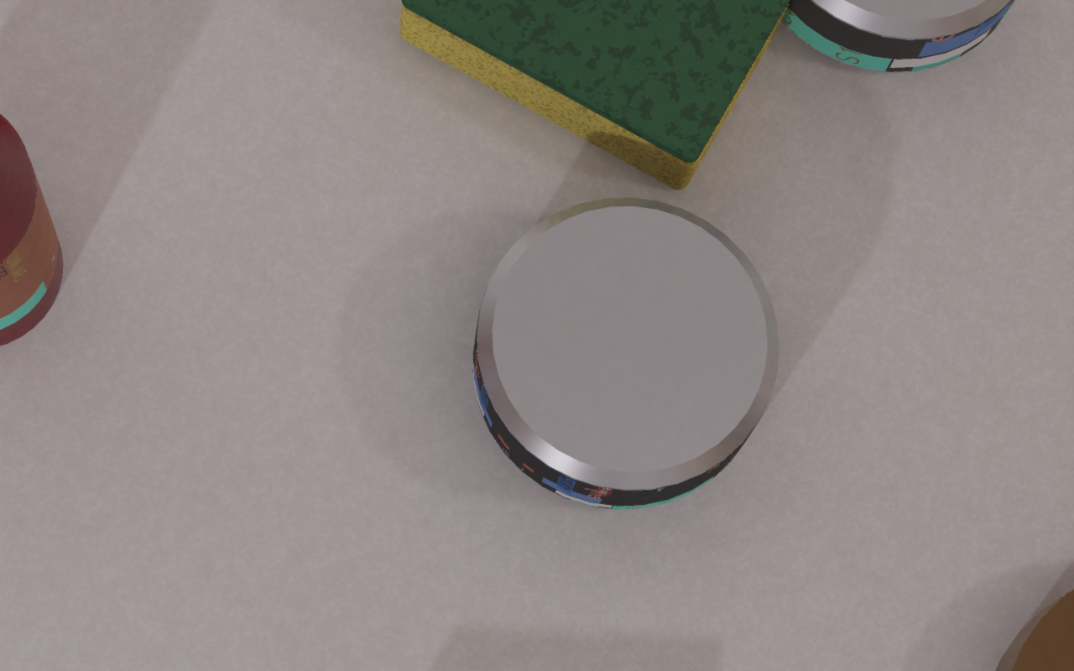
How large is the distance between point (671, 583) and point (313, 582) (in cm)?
10.2

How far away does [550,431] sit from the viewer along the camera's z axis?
68.2 centimetres

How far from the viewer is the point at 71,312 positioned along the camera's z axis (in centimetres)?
71.7

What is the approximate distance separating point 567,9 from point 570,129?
1.51 inches

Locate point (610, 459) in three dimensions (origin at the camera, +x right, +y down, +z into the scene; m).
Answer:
(0.020, 0.034, 0.681)

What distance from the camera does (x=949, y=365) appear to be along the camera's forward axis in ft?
2.403

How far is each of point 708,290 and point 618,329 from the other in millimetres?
28

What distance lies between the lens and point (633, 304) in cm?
69.4

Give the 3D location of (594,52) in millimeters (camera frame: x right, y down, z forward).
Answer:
(17, -82, 718)

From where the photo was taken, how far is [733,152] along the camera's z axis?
746 mm

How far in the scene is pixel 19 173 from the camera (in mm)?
644

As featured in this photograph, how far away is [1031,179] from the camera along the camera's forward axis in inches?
29.54

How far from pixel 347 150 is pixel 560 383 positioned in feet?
0.347

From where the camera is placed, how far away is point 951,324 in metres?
0.736

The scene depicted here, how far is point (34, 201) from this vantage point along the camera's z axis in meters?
0.657

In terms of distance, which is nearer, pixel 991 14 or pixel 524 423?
pixel 524 423

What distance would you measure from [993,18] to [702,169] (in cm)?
9.7

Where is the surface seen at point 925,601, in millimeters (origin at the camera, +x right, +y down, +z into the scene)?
(111, 76, 712)
